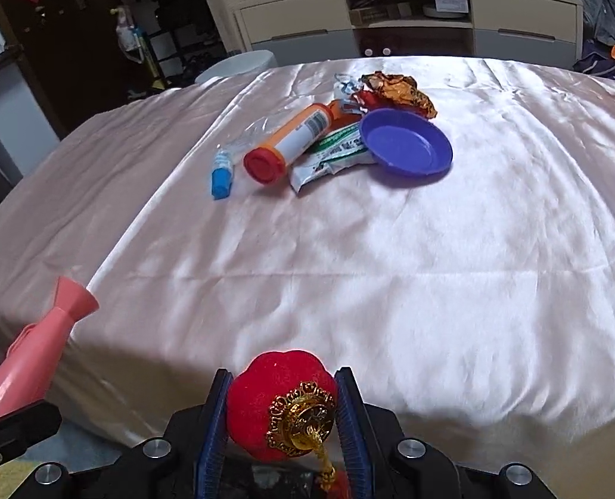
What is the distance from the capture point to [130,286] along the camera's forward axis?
0.246m

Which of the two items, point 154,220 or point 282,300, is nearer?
point 282,300

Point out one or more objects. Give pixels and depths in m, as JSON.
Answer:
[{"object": "red lantern ornament", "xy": [274, 412], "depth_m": 0.095}, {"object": "pink tablecloth", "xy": [460, 287], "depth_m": 0.191}]

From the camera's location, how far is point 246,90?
494 mm

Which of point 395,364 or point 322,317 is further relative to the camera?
point 322,317

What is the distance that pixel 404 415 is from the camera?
158 millimetres

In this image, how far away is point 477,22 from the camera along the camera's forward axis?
114.2 centimetres

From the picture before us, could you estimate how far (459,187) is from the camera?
0.253 metres

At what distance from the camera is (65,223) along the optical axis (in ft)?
1.151

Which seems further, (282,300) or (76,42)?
(76,42)

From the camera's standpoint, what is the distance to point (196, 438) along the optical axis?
0.254 feet

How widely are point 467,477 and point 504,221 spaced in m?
0.193

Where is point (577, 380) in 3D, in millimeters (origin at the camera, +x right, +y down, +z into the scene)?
(135, 59, 136)

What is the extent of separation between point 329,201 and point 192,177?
14.9cm

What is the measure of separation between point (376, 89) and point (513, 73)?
285 mm

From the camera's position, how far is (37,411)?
0.373 feet

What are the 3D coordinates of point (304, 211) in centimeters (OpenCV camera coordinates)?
(-0.2, -2.7, 26.5)

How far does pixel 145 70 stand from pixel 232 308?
2.364 meters
